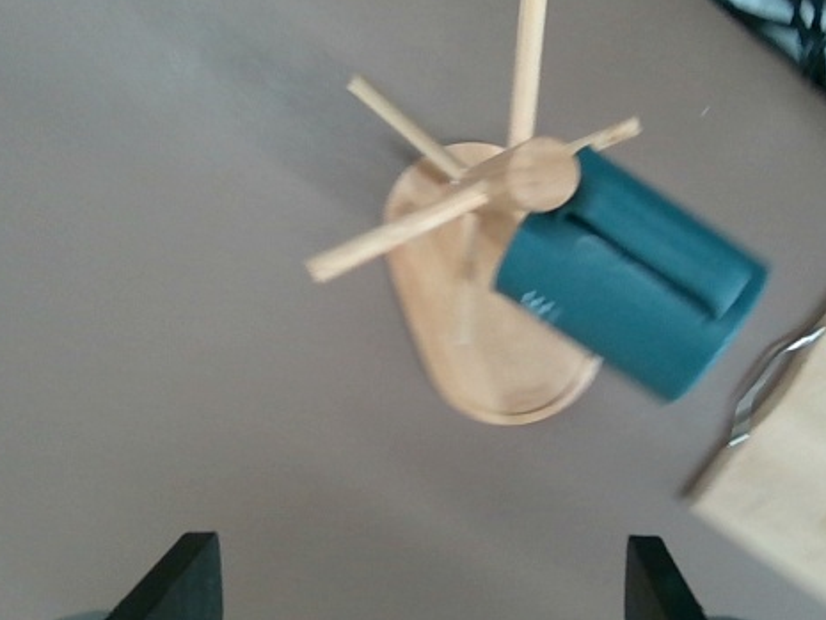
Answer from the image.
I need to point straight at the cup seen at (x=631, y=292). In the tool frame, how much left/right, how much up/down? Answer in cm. It's 7.5 centimetres right and 6.2 centimetres up.
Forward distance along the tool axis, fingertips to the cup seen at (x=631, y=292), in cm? Estimated 11.1 centimetres.
